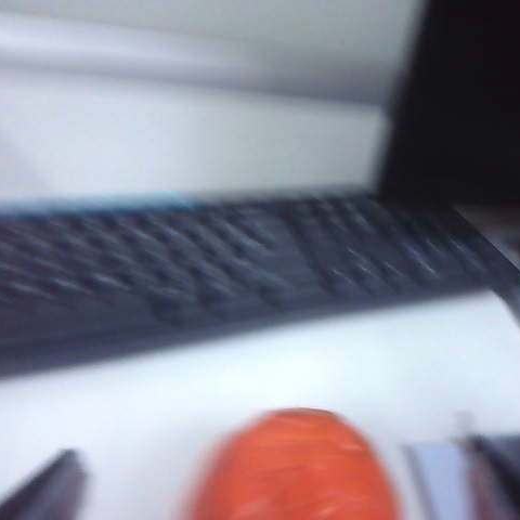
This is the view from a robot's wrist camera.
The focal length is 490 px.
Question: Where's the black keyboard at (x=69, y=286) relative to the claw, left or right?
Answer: For alignment with the black keyboard, the direction of travel is left.

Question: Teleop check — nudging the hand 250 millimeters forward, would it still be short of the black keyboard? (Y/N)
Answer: N

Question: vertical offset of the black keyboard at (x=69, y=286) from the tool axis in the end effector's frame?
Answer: The up/down offset of the black keyboard at (x=69, y=286) from the tool axis, in the tool frame, is 61 millimeters down.

